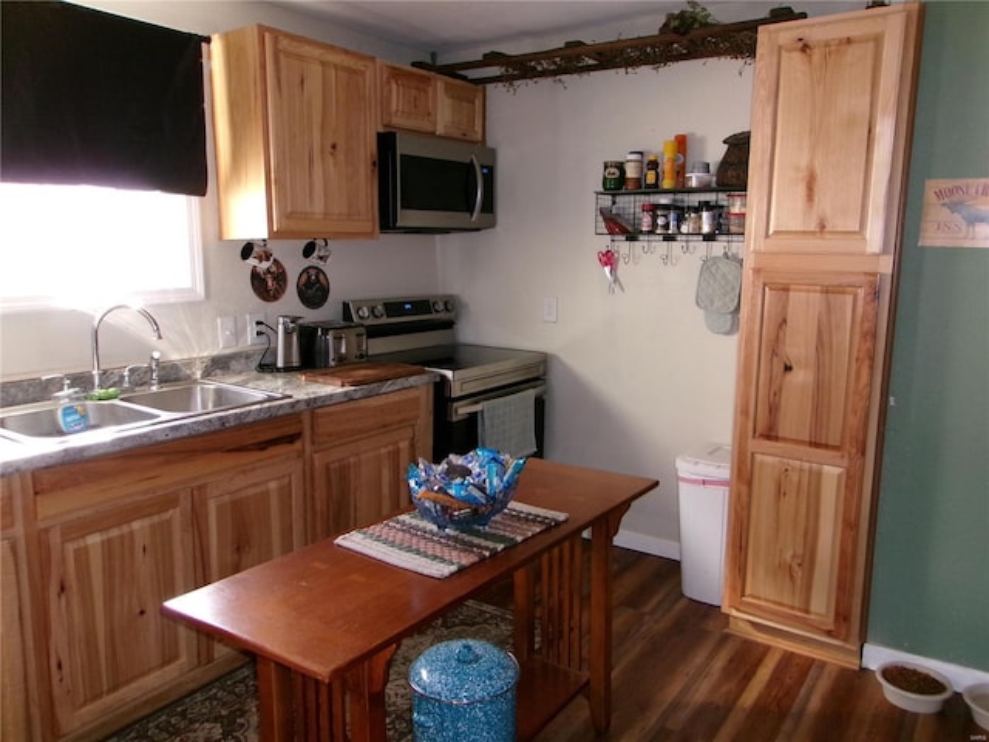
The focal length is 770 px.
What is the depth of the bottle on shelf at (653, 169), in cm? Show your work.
Opposite edges: (653, 153), (651, 189)
Physical span ≈ 15.2 cm
Span in the image = sqrt((653 - 651)^2 + (189 - 153)^2) = 36 px
Distance = focal length * physical span / span in the image = 770 * 15.2 / 36 = 325.1 cm
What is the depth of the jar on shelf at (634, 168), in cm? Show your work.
Opposite edges: (634, 151), (634, 190)
Physical span ≈ 16.9 cm
Span in the image = 190 - 151 = 39 px
Distance = focal length * physical span / span in the image = 770 * 16.9 / 39 = 333.7 cm
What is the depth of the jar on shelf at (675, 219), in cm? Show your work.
Opposite edges: (677, 204), (674, 235)
Physical span ≈ 13.2 cm
Span in the image = sqrt((677 - 674)^2 + (235 - 204)^2) = 31 px
Distance = focal length * physical span / span in the image = 770 * 13.2 / 31 = 327.9 cm
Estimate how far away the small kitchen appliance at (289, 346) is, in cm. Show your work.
Opposite edges: (288, 315), (288, 370)
Physical span ≈ 22.9 cm
Span in the image = 370 - 315 = 55 px
Distance = focal length * physical span / span in the image = 770 * 22.9 / 55 = 320.6 cm
